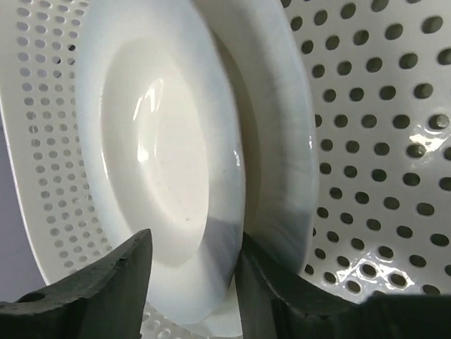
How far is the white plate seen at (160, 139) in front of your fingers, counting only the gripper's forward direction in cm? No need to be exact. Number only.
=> 9
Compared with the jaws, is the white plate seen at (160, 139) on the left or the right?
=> left
